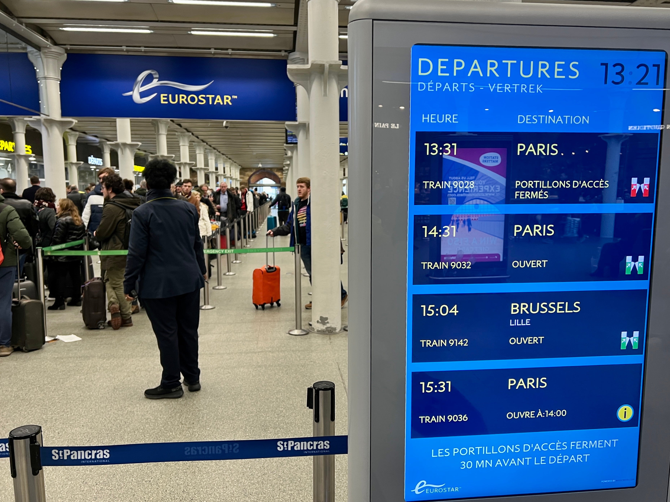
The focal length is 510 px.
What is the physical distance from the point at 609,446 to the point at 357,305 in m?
1.00

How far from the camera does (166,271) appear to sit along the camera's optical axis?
403cm

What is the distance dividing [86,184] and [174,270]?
1234 inches

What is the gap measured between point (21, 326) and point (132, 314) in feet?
6.19

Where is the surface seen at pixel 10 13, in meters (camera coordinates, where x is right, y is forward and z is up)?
(-5.53, 8.73, 4.05)

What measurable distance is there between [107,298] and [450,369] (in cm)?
604

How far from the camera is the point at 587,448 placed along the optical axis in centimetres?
173

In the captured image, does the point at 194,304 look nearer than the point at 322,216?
Yes

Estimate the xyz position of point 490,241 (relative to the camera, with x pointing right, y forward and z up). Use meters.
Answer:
(0.48, 1.59, 0.03)

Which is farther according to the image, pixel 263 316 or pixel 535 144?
pixel 263 316

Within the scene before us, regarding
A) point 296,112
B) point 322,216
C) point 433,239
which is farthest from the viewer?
point 296,112

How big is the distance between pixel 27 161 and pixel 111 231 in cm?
1682

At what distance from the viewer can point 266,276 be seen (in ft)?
24.7

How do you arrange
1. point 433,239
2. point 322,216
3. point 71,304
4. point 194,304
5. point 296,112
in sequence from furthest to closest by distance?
1. point 296,112
2. point 71,304
3. point 322,216
4. point 194,304
5. point 433,239

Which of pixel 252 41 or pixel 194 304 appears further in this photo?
pixel 252 41

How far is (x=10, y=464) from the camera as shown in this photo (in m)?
1.87

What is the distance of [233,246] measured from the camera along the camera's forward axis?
14710 millimetres

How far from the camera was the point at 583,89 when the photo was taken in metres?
1.56

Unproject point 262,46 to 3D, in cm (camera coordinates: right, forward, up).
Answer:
(-156, 1096, 437)

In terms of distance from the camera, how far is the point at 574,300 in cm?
165

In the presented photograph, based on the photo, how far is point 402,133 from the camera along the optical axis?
1492 mm

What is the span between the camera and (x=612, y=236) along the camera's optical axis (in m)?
1.63

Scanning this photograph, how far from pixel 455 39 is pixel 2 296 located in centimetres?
550
